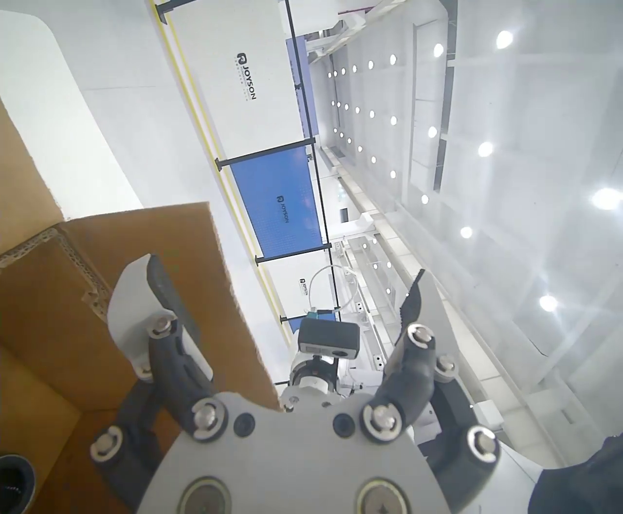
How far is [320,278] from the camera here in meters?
3.84

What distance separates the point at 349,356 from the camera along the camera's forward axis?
0.25 meters

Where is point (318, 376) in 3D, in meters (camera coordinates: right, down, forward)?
(0.028, 0.153, 0.306)

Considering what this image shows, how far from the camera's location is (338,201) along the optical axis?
255.76 inches

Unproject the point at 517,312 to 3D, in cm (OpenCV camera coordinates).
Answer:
(390.7, 91.4, 393.6)

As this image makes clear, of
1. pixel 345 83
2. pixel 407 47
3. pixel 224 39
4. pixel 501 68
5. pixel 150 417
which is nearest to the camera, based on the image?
pixel 150 417

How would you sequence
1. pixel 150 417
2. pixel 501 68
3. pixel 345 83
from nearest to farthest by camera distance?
pixel 150 417, pixel 501 68, pixel 345 83

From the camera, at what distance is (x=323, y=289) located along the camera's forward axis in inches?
154.73

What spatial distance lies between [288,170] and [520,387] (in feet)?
18.27

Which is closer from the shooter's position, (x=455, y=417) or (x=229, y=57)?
(x=455, y=417)

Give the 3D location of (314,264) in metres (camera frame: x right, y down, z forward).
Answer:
(0.267, 0.044, 3.692)

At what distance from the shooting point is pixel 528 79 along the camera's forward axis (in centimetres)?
281.9

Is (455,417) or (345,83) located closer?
(455,417)

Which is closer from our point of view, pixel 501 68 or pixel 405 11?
pixel 501 68

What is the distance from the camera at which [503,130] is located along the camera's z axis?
338.9 centimetres

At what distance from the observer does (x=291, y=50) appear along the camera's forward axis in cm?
211.9

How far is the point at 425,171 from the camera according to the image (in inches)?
199.62

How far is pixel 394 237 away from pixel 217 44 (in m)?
5.60

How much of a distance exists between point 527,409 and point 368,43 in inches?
316.70

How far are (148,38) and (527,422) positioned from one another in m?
7.01

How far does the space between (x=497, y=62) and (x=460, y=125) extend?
41.00 inches

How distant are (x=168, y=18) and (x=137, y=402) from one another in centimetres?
298.3

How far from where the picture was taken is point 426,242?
558.7 cm
